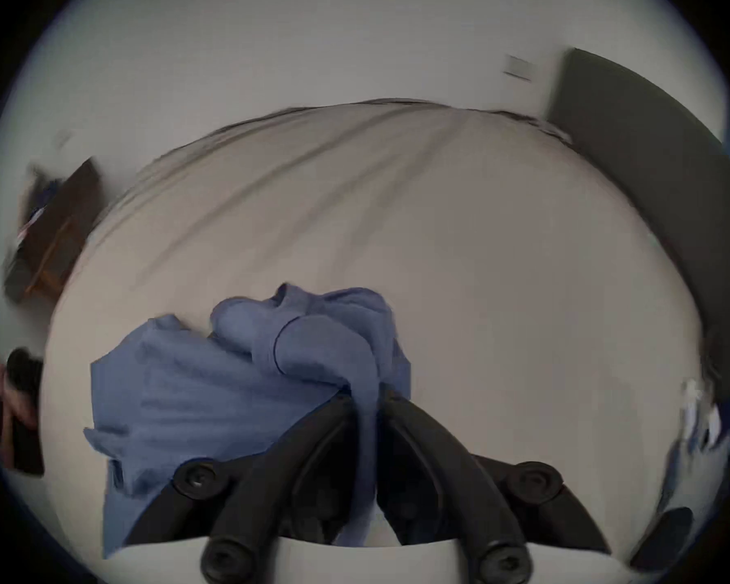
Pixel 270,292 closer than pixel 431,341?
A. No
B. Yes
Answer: A
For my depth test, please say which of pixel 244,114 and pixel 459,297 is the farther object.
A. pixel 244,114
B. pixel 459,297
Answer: A
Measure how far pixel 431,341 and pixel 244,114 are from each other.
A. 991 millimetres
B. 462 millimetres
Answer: A
